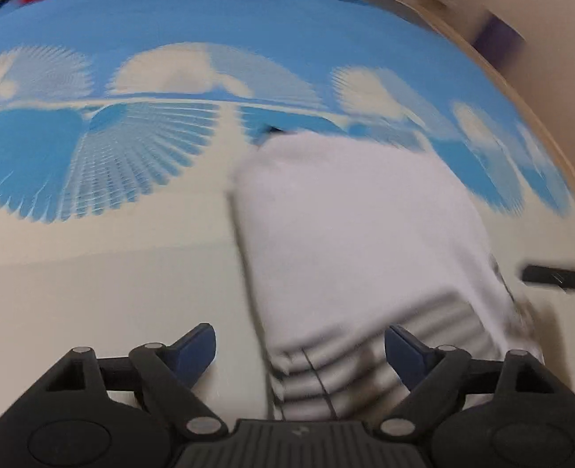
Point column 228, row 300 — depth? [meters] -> Relative to the camera, point column 228, row 300 sits at a depth of 0.230 m.
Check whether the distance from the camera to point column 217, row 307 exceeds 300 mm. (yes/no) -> No.
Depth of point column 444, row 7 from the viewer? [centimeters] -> The distance between the lens and point column 444, row 7 is 117.7 cm.
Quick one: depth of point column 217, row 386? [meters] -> Point column 217, row 386 is at a depth of 0.195 m.
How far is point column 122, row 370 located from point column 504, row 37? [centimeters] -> The Euclidean distance from point column 122, row 370 to point column 504, row 37 measures 166.5 cm.
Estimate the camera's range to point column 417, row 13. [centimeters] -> In camera coordinates, point column 417, row 13 has a depth of 118.1 cm.
